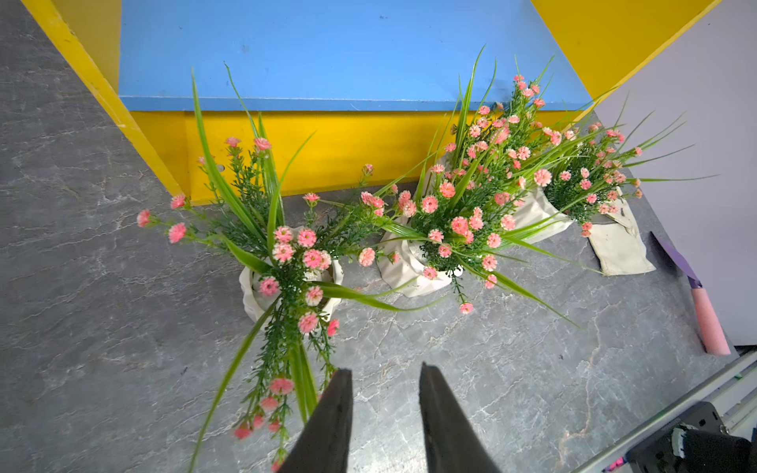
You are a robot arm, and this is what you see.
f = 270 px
The distance from the fingertips to the blue board at (337, 54) is 25 centimetres.
With respect to the fingers, the white pot at (537, 209) is located on the right.
The approach depth from the fingertips to the white pot at (537, 209) is about 27 centimetres.
